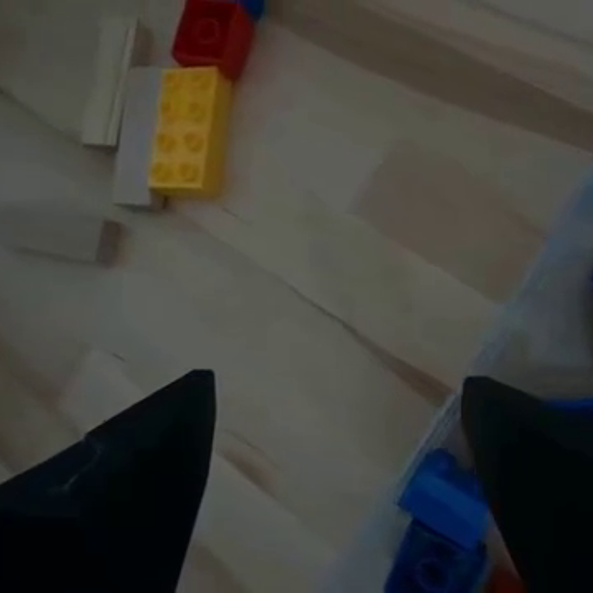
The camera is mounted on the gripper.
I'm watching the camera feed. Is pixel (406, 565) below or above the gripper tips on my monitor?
In the 2D image, pixel (406, 565) is below the gripper tips.
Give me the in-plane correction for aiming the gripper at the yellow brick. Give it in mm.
Move 64 mm to the left and 33 mm up.
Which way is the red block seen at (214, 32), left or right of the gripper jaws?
Left, as far as I can tell.
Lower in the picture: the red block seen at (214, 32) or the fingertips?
In the picture, the fingertips appear lower than the red block seen at (214, 32).
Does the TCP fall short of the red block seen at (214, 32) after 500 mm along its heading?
nope
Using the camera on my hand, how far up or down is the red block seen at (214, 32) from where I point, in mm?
Approximately 88 mm up.
